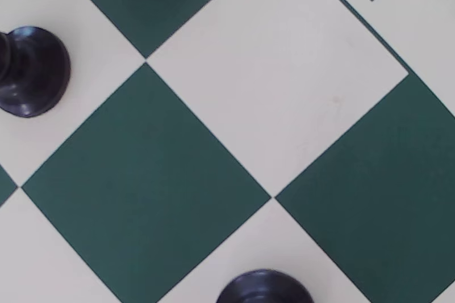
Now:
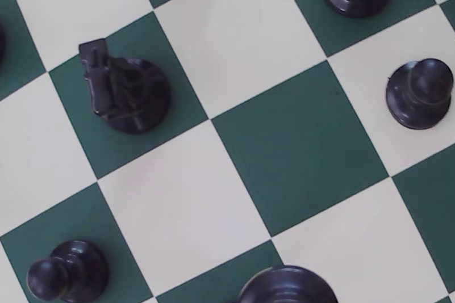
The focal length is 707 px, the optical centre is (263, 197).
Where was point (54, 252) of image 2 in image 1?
out of view
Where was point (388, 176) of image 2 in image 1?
[21, 186]
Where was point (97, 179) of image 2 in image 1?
out of view
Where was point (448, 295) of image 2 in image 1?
out of view
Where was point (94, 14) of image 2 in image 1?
out of view
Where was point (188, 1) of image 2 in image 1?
out of view
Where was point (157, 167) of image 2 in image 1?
out of view
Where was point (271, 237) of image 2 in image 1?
out of view
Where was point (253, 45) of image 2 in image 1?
out of view
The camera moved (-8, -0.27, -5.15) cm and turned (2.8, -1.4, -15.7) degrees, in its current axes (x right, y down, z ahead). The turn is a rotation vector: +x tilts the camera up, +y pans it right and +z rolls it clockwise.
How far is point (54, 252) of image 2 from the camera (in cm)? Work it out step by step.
In image 1: out of view, so can't triangulate
Depth by eye ~ 19.4 cm
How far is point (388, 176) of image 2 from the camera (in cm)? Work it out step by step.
In image 1: (21, 186)
Lens distortion: too large to triangulate
Depth by eye ~ 19.2 cm
